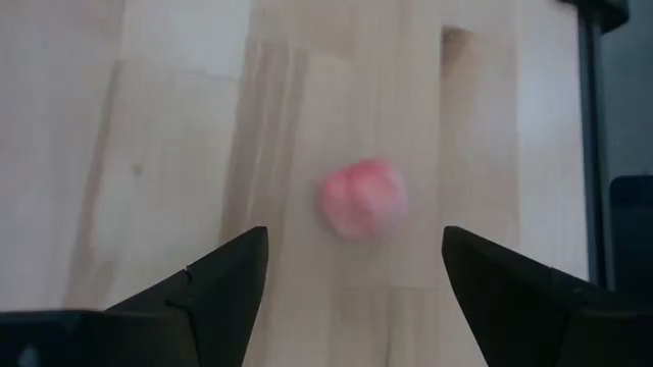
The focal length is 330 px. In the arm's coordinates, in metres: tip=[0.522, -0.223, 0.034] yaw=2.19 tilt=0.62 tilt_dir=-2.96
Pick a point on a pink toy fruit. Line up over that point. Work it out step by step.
Pink toy fruit: pixel (362, 199)
Where the gripper would land: (331, 246)
Gap right in the picture ~ 0.006 m
Gap up in the picture ~ 0.017 m
Picture right, in the arm's axes = (cos(yaw), sin(yaw)) = (cos(2.19), sin(2.19)) = (-0.580, 0.814)
Picture up, in the arm's axes = (-sin(yaw), cos(yaw)) = (-0.814, -0.580)
Move = gap right * picture right + gap up * picture up = 0.006 * (-0.580, 0.814) + 0.017 * (-0.814, -0.580) = (-0.017, -0.005) m
Goal = tip + move = (0.522, -0.223) + (-0.017, -0.005) = (0.505, -0.228) m
Length of the move = sqrt((-0.017)**2 + (-0.005)**2) = 0.018 m
Lined up to begin with (within 0.02 m)? 0.018 < 0.02, so yes
